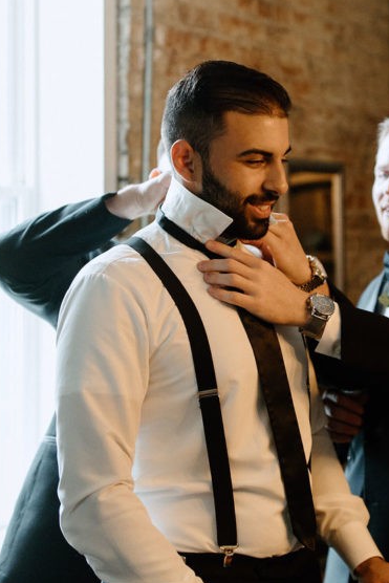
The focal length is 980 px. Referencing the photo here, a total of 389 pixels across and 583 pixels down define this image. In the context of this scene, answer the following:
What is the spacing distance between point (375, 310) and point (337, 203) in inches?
68.0

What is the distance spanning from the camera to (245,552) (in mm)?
1781

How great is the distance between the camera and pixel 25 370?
10.7 feet

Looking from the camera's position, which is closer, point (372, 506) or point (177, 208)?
point (177, 208)

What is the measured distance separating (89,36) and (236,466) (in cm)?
183

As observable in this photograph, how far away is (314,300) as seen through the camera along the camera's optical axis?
1947 mm

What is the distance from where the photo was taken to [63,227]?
90.3 inches

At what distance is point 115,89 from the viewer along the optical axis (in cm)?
317

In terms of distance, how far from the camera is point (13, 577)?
229 centimetres

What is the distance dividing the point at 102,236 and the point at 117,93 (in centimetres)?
103

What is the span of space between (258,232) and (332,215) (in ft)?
8.14

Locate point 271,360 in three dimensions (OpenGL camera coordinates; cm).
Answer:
(14, -13, -184)

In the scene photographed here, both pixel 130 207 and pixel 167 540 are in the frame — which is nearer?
pixel 167 540

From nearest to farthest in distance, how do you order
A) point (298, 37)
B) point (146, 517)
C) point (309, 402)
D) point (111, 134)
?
1. point (146, 517)
2. point (309, 402)
3. point (111, 134)
4. point (298, 37)

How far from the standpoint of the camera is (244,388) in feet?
5.88

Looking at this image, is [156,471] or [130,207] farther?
[130,207]

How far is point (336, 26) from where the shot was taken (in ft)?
14.0

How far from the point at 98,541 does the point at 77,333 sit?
0.35m

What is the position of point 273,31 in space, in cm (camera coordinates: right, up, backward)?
(31, 102, -385)

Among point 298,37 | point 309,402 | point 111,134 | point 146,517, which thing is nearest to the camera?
point 146,517

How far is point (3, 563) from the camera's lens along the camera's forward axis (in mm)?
2312

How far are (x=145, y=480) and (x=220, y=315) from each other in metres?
0.33

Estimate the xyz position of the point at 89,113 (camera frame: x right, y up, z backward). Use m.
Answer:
(-0.33, 0.57, -3.15)
